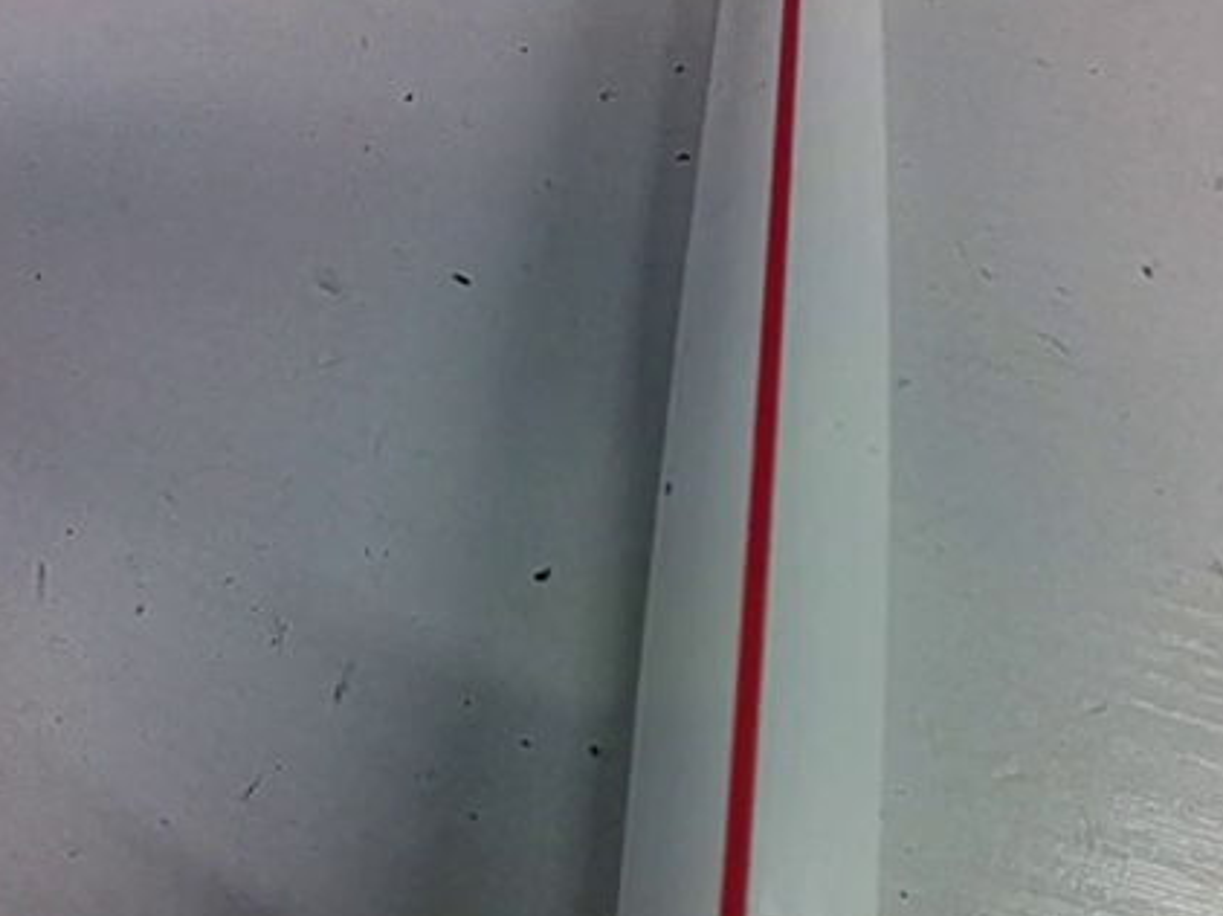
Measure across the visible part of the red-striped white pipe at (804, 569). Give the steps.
Physical span ≈ 2.7 cm
Edge pixels: (657, 556), (885, 577)
Span in pixels = sqrt((885 - 657)^2 + (577 - 556)^2) = 229 px
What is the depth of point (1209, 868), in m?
0.099
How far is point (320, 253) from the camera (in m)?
0.147
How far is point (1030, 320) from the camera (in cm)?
12.7
